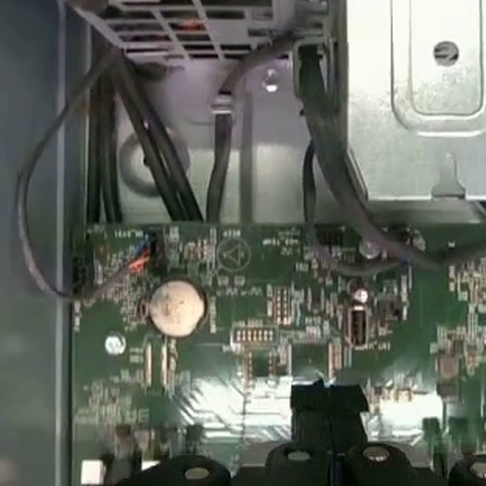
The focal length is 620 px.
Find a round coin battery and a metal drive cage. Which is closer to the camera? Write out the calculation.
Round coin battery: pixel (176, 302), depth ≈ 22.5 cm
Metal drive cage: pixel (440, 27), depth ≈ 15.2 cm
Compare the depths: 15.2 < 22.5
Closer: metal drive cage
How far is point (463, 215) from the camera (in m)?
0.243
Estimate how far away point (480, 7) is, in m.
0.153
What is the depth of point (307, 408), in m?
0.145
